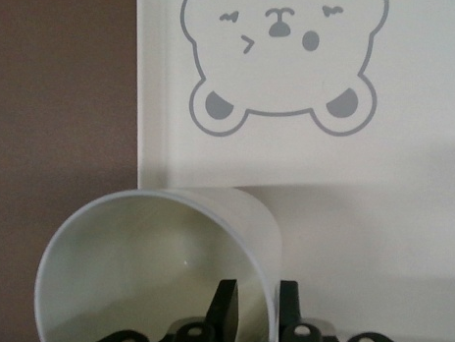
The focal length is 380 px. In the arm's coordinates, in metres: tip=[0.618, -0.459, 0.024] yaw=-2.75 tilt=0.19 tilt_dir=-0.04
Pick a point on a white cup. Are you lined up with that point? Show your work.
White cup: at (150, 276)
Going straight down, the gripper lands at: (256, 316)
Gap right in the picture ≈ -0.054 m
Gap up in the picture ≈ 0.014 m
Picture right, in the arm's axes = (cos(yaw), sin(yaw)) = (cos(-2.75), sin(-2.75)) = (-0.924, -0.382)
Picture up, in the arm's axes = (-sin(yaw), cos(yaw)) = (0.382, -0.924)
Move = gap right × picture right + gap up × picture up = -0.054 × (-0.924, -0.382) + 0.014 × (0.382, -0.924) = (0.055, 0.008) m
Target = tip + move = (0.618, -0.459) + (0.055, 0.008) = (0.673, -0.451) m
Distance to move = √(0.055² + 0.008²) = 0.056 m
Lined up (within 0.02 m)? 0.056 ≥ 0.02, so no
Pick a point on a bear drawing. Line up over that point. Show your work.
Bear drawing: at (282, 50)
Going straight down, the gripper lands at: (256, 316)
Gap right in the picture ≈ 0.009 m
Gap up in the picture ≈ 0.122 m
Picture right, in the arm's axes = (cos(yaw), sin(yaw)) = (cos(-2.75), sin(-2.75)) = (-0.924, -0.382)
Picture up, in the arm's axes = (-sin(yaw), cos(yaw)) = (0.382, -0.924)
Move = gap right × picture right + gap up × picture up = 0.009 × (-0.924, -0.382) + 0.122 × (0.382, -0.924) = (0.038, -0.116) m
Target = tip + move = (0.618, -0.459) + (0.038, -0.116) = (0.656, -0.575) m
Distance to move = √(0.038² + (-0.116)²) = 0.122 m
Lined up before the move (within 0.02 m)? 0.122 ≥ 0.02, so no
